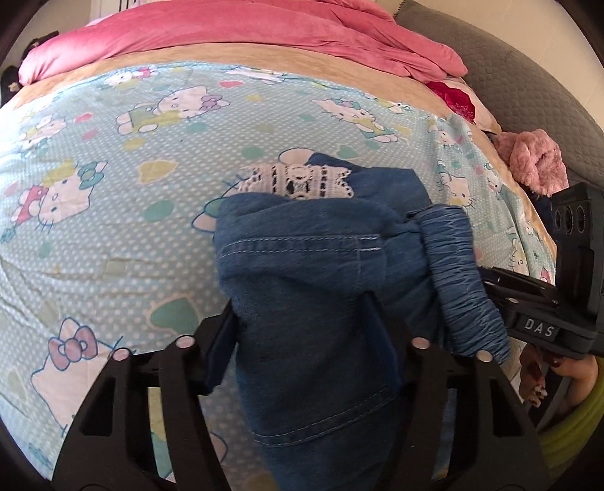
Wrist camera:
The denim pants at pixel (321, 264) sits 9.9 cm from the camera.
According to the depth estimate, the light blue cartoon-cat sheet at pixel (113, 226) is 12.3 cm from the camera.
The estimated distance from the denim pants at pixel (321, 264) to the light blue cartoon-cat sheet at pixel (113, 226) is 14.4 cm.
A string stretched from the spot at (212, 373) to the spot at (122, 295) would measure 8.6 cm.
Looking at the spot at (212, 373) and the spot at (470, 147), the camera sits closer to the spot at (212, 373).
